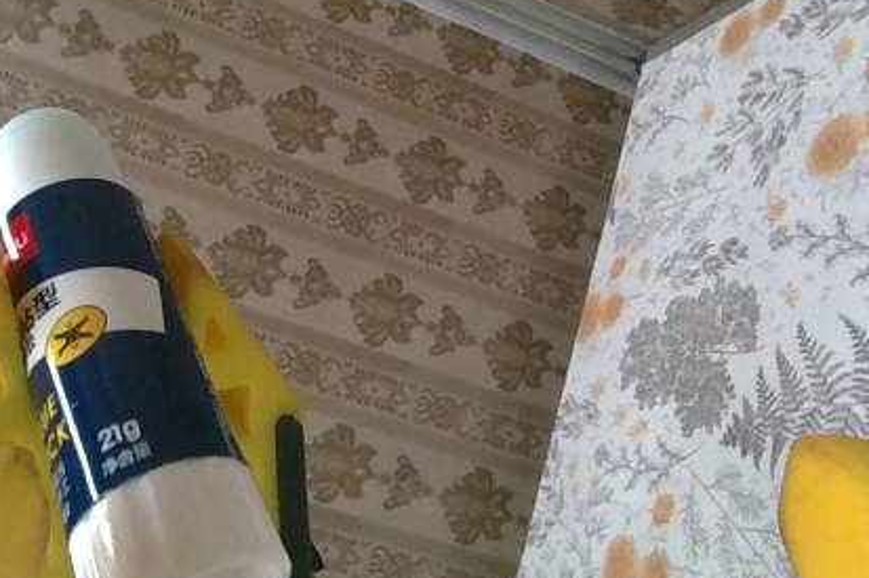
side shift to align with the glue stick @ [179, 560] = Left: 1.1in
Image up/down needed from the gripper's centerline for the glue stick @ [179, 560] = Down
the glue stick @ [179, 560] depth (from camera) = 3.8in
